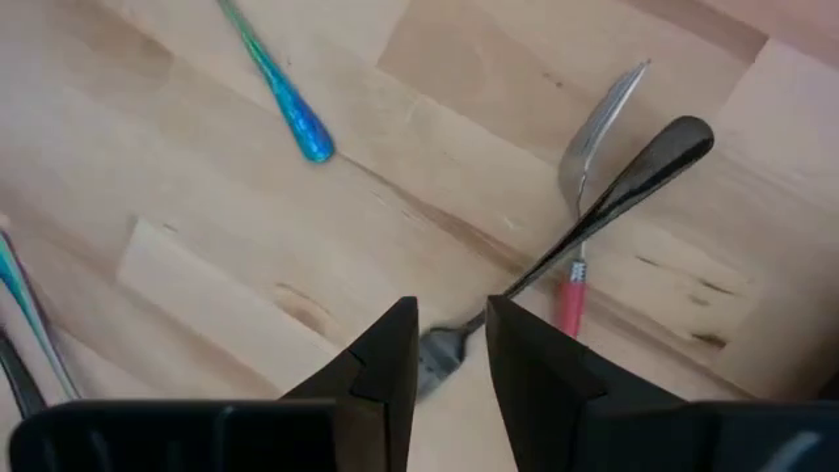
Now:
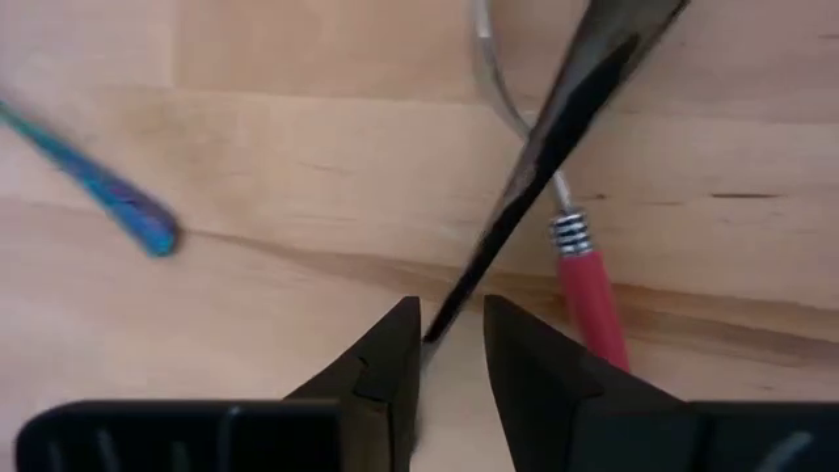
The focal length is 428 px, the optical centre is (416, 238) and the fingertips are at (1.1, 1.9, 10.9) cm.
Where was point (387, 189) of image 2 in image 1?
[486, 188]
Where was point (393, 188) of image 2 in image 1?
[490, 189]
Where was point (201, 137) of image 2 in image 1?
[377, 103]
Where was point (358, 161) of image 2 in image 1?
[475, 165]
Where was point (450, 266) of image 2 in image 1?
[505, 244]
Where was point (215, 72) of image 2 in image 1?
[409, 72]
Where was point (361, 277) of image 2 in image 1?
[450, 230]
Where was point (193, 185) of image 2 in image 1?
[357, 129]
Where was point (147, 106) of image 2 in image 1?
[348, 68]
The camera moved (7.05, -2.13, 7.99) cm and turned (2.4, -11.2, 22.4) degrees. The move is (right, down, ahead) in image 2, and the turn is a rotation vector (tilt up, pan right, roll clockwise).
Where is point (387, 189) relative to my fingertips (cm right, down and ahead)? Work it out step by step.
Match in image 1: (486, 188)
Lens distortion: small
Without the rotation = (486, 188) rotated by (-2.4, 11.2, -22.4) degrees = (551, 163)
Parallax in x = 551 - 387 = 164 px
Pixels from centre = 551 - 416 = 135 px
Depth = (focal length · move right - pixels from centre · move ahead) / parallax = (428 · 7.05 - 135 · 7.99) / 164 = (3017.4 - 1078.65) / 164 = 1938.75 / 164 = 11.8 cm
Right of the camera = (x - centre x) · depth / focal length = (387 - 416) · 11.8 / 428 = -0.8 cm
Down from the camera = (y - centre y) · depth / focal length = (189 - 238) · 11.8 / 428 = -1.4 cm
From the fingertips = (right, down, depth) - fingertips = (-0.8, -1.4, 11.8) - (1.1, 1.9, 10.9) = (-1.9, -3.3, 0.9) cm
If I closed now, would that point be between the fingertips? no
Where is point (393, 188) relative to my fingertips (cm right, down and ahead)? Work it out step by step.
Match in image 1: (490, 189)
Lens distortion: small
Without the rotation = (490, 189) rotated by (-2.4, 11.2, -22.4) degrees = (555, 163)
Parallax in x = 555 - 393 = 162 px
Pixels from centre = 555 - 416 = 139 px
Depth = (focal length · move right - pixels from centre · move ahead) / parallax = (428 · 7.05 - 139 · 7.99) / 162 = (3017.4 - 1110.61) / 162 = 1906.79 / 162 = 11.8 cm
Right of the camera = (x - centre x) · depth / focal length = (393 - 416) · 11.8 / 428 = -0.6 cm
Down from the camera = (y - centre y) · depth / focal length = (188 - 238) · 11.8 / 428 = -1.4 cm
From the fingertips = (right, down, depth) - fingertips = (-0.6, -1.4, 11.8) - (1.1, 1.9, 10.9) = (-1.7, -3.3, 0.9) cm
If I closed now, would that point be between the fingertips? no
